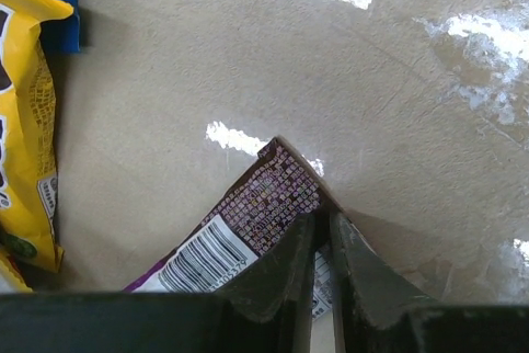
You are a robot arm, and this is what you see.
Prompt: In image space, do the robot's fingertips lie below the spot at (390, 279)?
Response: No.

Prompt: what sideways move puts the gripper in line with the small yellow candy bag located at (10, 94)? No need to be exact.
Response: Estimate: 11 cm to the left.

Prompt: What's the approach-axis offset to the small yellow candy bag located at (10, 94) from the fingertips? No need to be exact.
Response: It's 3 cm.

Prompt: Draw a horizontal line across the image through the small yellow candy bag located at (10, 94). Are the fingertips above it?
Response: No.

